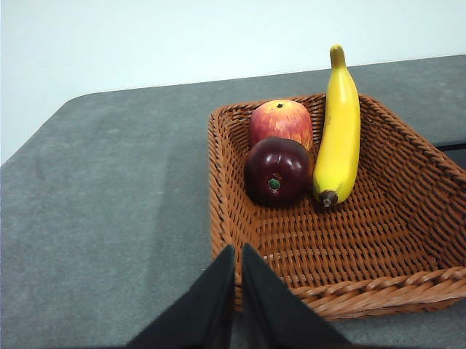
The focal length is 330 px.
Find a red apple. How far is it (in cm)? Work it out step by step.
Pixel: (280, 118)
Edge pixels: (250, 121), (311, 126)
Size in the image = √((311 - 250)² + (126 - 121)²) = 61 px
Real size ≈ 6.4 cm
Distance = focal length · real size / size in the image = 330 · 6.4 / 61 = 34.6 cm
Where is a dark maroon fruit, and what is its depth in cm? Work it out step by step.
Pixel: (277, 174)
Edge pixels: (277, 137), (277, 206)
Size in the image = 206 - 137 = 69 px
Real size ≈ 6.2 cm
Distance = focal length · real size / size in the image = 330 · 6.2 / 69 = 29.7 cm
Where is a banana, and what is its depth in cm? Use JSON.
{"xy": [336, 170], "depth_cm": 28.9}
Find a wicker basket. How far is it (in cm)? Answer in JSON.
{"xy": [381, 254], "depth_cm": 25.8}
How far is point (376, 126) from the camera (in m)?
0.35
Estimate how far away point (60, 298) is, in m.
0.26
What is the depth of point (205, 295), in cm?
8.5
